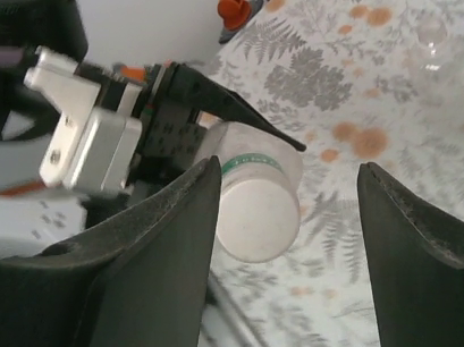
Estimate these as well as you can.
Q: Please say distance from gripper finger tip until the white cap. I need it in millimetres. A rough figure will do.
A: 52 millimeters
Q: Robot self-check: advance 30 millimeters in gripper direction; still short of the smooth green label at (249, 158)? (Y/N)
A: Y
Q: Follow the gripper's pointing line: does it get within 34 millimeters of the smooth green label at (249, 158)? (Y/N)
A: N
